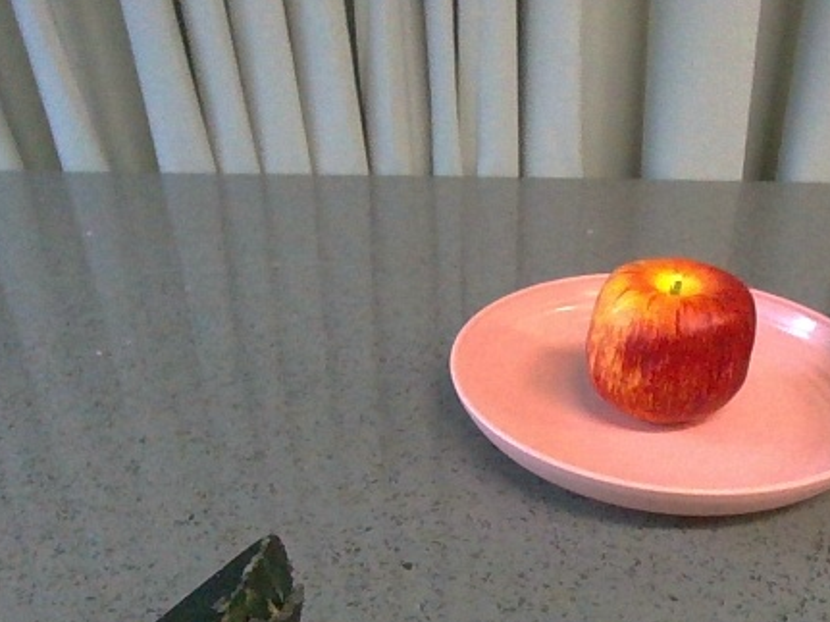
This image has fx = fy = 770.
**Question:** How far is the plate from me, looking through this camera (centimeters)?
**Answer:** About 33.0 centimeters.

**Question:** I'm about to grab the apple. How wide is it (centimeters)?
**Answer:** About 6.7 centimeters.

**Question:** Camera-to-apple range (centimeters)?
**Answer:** About 29.9 centimeters.

